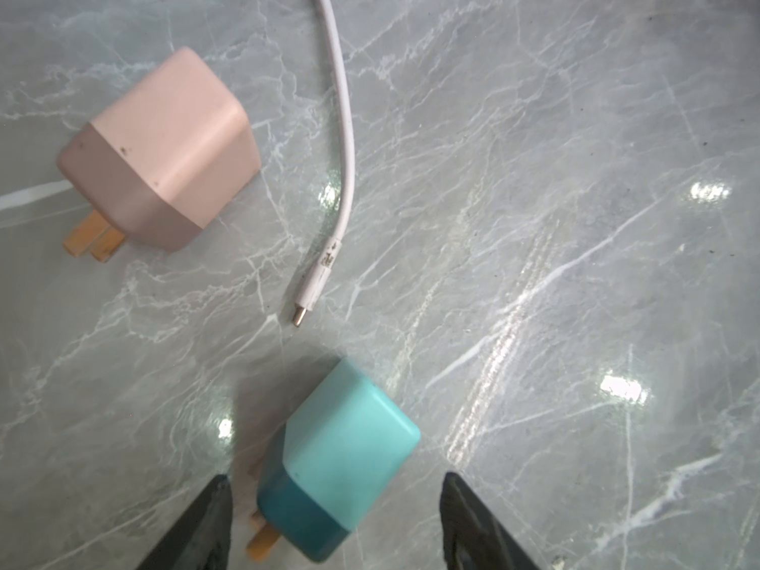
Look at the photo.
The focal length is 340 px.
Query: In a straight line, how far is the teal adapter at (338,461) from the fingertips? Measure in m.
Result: 0.009 metres
